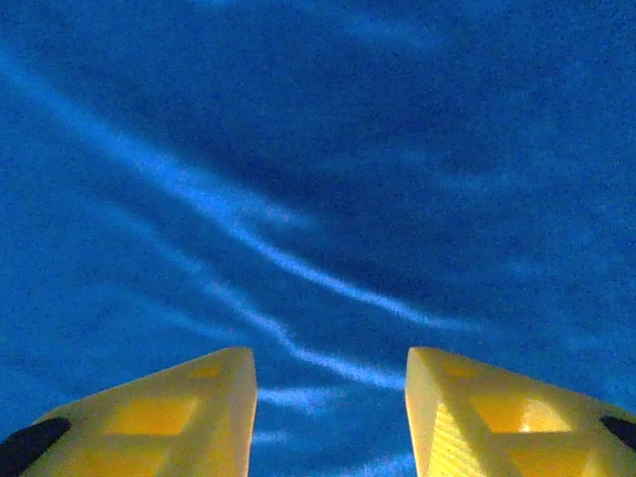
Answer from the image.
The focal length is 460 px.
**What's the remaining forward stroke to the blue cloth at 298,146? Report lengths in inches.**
About 2.2 inches

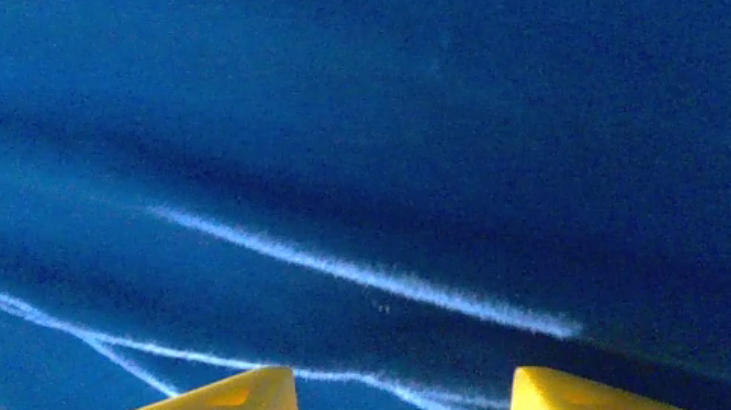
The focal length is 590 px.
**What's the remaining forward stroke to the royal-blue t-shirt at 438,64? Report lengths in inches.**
About 0.9 inches

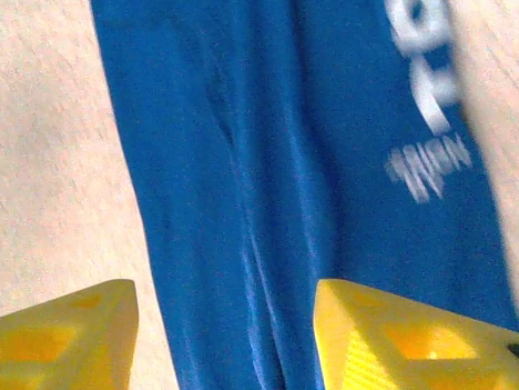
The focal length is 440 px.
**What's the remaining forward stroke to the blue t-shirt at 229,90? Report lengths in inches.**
About 6.5 inches

